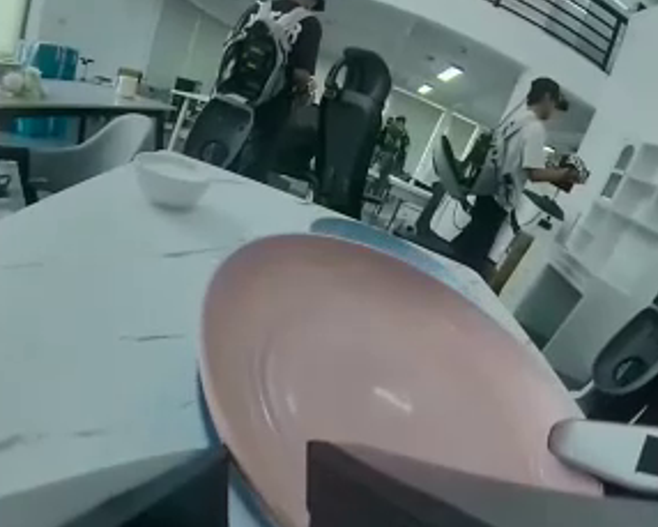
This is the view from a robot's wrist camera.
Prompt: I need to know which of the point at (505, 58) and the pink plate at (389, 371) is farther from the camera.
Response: The point at (505, 58)

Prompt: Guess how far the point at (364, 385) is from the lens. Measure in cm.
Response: 17.0cm

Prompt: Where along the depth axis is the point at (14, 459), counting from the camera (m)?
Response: 0.104m

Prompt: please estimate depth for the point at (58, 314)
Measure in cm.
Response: 18.7cm

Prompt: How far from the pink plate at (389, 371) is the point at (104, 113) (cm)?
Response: 131.9cm

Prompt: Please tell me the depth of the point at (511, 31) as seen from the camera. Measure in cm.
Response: 336.6cm

